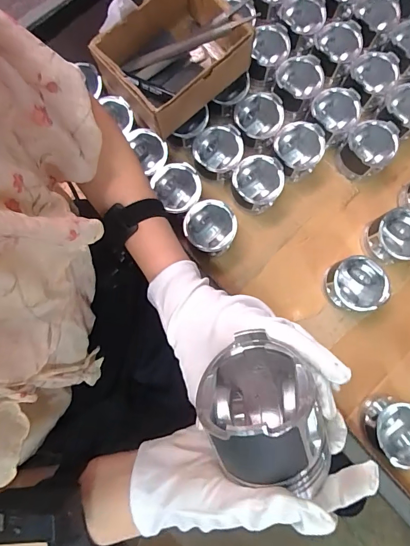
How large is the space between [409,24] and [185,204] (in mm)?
513

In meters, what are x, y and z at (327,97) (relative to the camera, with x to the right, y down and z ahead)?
(0.212, -0.303, 0.618)

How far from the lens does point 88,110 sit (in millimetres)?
304

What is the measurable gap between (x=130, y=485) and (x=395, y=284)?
536 millimetres

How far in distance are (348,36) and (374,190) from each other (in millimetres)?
278

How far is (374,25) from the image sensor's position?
629 mm

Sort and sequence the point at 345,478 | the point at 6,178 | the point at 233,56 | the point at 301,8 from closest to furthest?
the point at 6,178
the point at 345,478
the point at 233,56
the point at 301,8

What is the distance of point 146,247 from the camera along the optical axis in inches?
14.17

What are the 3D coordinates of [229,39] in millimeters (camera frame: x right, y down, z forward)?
(37, -354, 534)

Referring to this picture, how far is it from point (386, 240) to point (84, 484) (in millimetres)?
522

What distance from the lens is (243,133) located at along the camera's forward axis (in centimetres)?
60.2

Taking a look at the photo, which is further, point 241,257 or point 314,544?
point 314,544

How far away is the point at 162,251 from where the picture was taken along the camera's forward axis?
35.9cm

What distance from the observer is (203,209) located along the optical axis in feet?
1.95

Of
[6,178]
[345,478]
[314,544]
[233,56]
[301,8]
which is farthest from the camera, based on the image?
[314,544]

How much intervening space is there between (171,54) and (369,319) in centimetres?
54.3

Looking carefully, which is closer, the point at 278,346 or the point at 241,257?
the point at 278,346

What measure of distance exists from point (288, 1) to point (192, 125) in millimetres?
300

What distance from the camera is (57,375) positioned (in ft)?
1.01

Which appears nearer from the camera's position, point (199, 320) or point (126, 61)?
point (199, 320)

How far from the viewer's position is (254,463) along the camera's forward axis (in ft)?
0.88

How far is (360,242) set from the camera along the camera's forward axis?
65.8cm

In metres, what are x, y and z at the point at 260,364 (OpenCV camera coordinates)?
(0.043, 0.071, 0.308)
